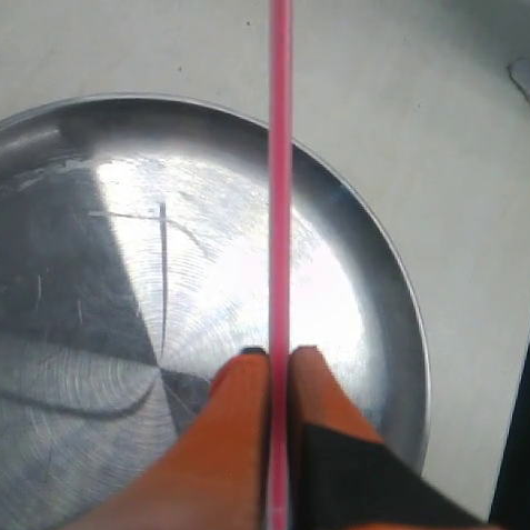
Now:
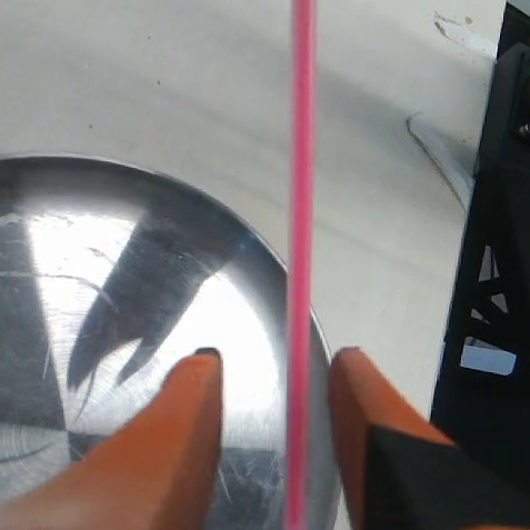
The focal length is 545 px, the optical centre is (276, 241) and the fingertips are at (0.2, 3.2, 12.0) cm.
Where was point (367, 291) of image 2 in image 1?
[460, 247]
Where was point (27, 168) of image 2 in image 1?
[119, 109]
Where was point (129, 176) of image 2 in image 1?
[216, 119]
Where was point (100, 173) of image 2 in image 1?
[188, 117]
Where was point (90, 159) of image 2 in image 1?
[179, 101]
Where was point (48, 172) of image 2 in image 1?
[139, 114]
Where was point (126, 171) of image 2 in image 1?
[213, 114]
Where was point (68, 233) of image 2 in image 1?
[159, 177]
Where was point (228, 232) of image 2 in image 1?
[319, 182]
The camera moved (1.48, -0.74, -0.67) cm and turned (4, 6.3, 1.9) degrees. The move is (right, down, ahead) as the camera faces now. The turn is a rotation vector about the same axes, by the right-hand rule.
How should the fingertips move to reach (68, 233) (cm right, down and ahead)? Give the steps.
Match in image 1: (159, 177)
Lens distortion: small
Without the rotation = (159, 177) rotated by (-4, -6.3, -1.9) degrees = (94, 219)
Shift in x = 94 − 68 = 26 px
Pixels from centre = 94 − 276 = -182 px
Depth = (focal length × move right − pixels from centre × move ahead) ÷ shift = (545 × 1.48 − (-182) × (-0.67)) ÷ 26 = (806.6 − 121.94) ÷ 26 = 684.66 ÷ 26 = 26.3 cm
Right of the camera = (x − centre x) × depth ÷ focal length = (68 − 276) × 26.3 ÷ 545 = -10.0 cm
Down from the camera = (y − centre y) × depth ÷ focal length = (233 − 241) × 26.3 ÷ 545 = -0.4 cm
Offset = (right, down, depth) − fingertips = (-10.0, -0.4, 26.3) − (0.2, 3.2, 12.0) = (-10.2, -3.6, 14.3) cm
Would the fingertips close on that exact spot? no
